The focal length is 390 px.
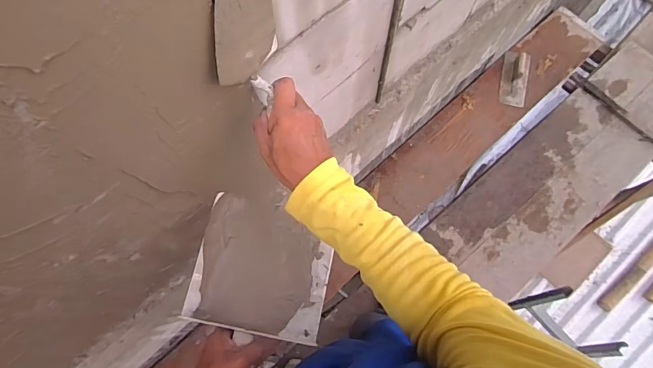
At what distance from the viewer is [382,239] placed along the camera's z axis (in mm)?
450

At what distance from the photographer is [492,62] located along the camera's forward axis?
1717 mm

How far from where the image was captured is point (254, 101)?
0.55m

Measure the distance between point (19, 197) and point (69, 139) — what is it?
78 millimetres

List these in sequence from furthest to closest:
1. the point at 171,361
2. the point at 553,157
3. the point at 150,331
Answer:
the point at 553,157 → the point at 171,361 → the point at 150,331

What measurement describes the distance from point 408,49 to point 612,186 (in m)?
1.18

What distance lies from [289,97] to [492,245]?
1.29 m

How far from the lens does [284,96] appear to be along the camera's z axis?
45.1cm

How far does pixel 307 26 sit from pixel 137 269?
1.680 feet

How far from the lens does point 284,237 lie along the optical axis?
652 mm

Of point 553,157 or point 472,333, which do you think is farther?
point 553,157

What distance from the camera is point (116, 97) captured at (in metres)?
0.37

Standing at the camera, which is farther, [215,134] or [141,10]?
[215,134]

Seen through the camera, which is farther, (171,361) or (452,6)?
(171,361)

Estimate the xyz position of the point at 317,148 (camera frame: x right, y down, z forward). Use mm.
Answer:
(-11, -42, 466)

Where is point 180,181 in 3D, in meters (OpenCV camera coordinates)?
(-0.212, -0.003, 0.562)

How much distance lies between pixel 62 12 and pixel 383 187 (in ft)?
4.54

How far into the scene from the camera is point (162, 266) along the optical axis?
77.5cm

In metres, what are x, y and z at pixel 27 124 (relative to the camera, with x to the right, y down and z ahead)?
(-0.251, -0.050, 0.324)

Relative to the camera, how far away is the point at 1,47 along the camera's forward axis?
0.873 ft

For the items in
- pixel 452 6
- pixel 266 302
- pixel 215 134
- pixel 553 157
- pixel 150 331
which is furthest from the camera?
pixel 553 157

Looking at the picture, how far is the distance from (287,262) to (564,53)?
1719 millimetres

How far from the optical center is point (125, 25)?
31.8 centimetres
